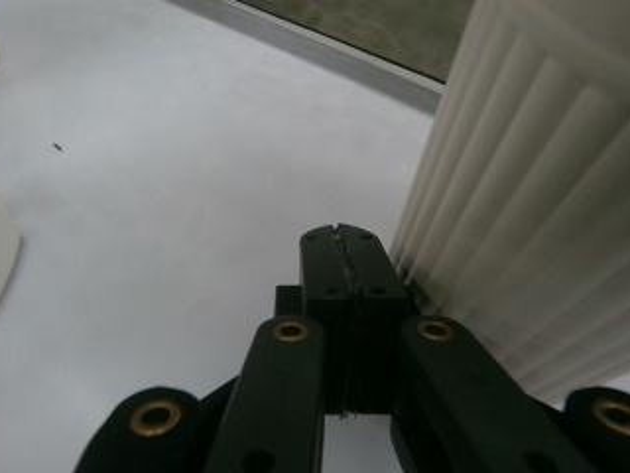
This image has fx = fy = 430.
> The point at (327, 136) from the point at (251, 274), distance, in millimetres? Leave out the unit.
77
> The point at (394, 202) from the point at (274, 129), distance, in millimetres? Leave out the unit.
66
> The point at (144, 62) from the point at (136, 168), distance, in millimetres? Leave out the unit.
77
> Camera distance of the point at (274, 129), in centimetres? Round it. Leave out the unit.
20
